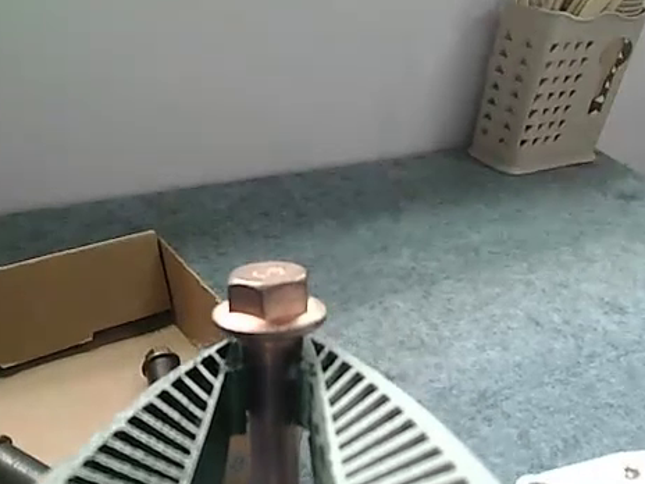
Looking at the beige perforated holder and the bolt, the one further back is the beige perforated holder.
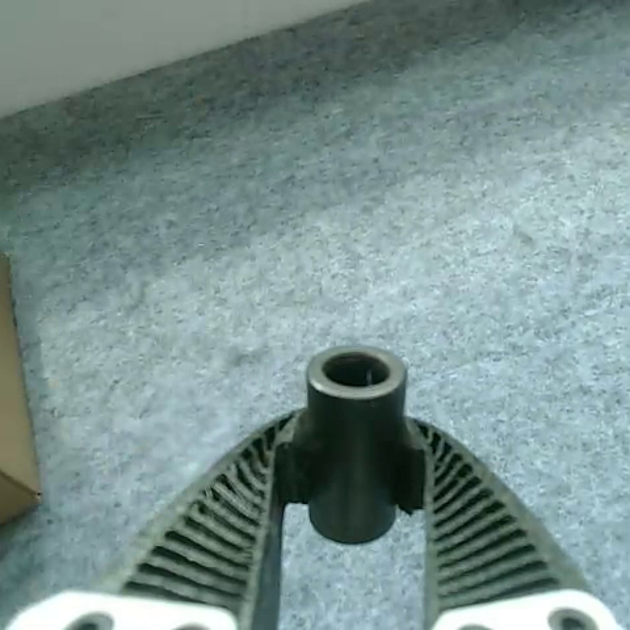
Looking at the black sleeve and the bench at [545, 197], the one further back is the bench.
